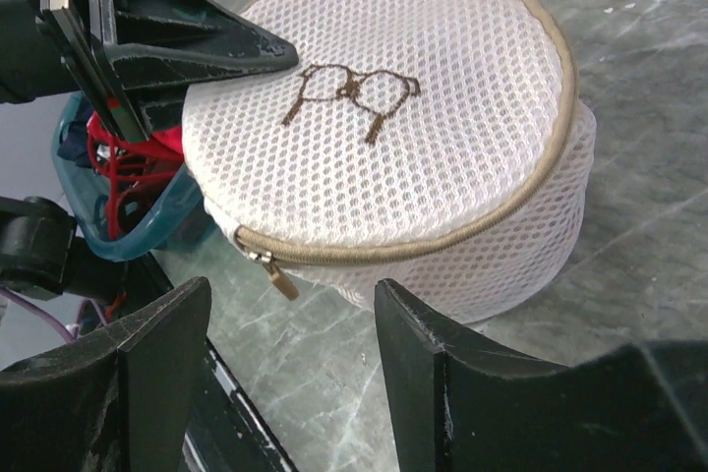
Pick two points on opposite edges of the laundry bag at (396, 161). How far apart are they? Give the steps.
True size ≈ 16.2 cm
Edge pixels: (186, 161), (591, 161)
Apparent size = 591 − 186 = 405 px
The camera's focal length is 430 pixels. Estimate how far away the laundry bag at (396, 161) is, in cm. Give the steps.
Distance = focal length × true size ÷ apparent size = 430 × 16.2 ÷ 405 = 17.2 cm
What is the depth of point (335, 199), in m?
0.156
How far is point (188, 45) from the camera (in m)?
0.195
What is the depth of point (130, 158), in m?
0.418
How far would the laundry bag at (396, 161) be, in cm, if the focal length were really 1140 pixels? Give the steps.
Distance = focal length × true size ÷ apparent size = 1140 × 16.2 ÷ 405 = 45.6 cm
